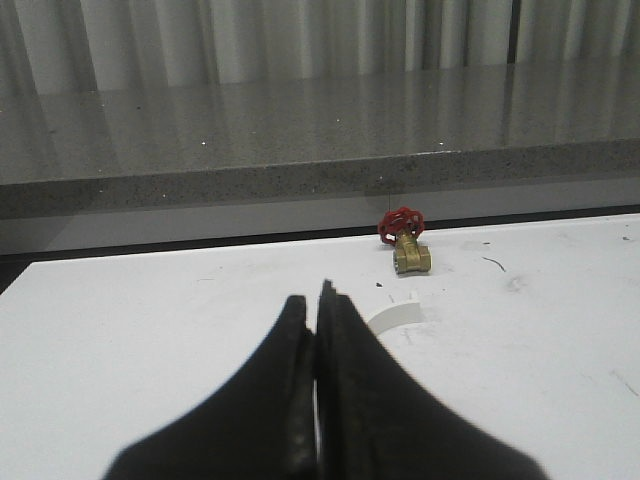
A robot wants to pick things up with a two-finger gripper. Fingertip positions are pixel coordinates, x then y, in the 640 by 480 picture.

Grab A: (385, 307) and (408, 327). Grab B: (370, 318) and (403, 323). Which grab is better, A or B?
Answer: A

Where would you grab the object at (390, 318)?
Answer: [[375, 301], [418, 335]]

